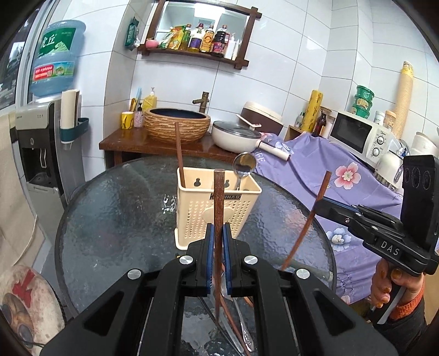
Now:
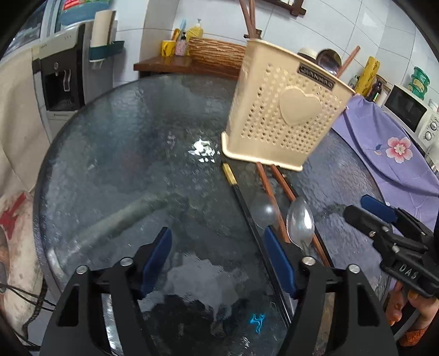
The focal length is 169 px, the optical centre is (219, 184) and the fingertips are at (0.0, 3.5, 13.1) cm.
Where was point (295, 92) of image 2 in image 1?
[212, 210]
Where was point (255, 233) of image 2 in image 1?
[205, 305]
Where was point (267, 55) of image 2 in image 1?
[188, 196]
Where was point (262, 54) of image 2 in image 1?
[184, 196]
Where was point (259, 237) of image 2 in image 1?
[208, 308]
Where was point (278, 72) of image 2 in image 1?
[197, 203]
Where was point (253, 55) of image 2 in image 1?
[180, 195]
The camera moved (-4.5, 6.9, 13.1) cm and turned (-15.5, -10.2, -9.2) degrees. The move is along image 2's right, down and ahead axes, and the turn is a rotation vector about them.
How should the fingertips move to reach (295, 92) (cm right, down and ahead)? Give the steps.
Same point in image 1: (212, 210)
Lens distortion: too large to triangulate
Depth by eye ≈ 15.0 cm
Right of the camera ≈ 8.3 cm
Down from the camera ≈ -10.0 cm
Offset = (right, down, depth) - fingertips = (8.3, -10.0, 15.0) - (0.0, 3.5, 13.1) = (8.3, -13.5, 1.9) cm
Between the fingers? no
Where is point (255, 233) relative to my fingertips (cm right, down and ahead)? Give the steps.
Same point in image 1: (205, 305)
Lens distortion: too large to triangulate
Depth by eye ≈ 15.9 cm
Right of the camera ≈ 3.6 cm
Down from the camera ≈ 4.9 cm
Offset = (right, down, depth) - fingertips = (3.6, 4.9, 15.9) - (0.0, 3.5, 13.1) = (3.6, 1.4, 2.8) cm
Between the fingers? no
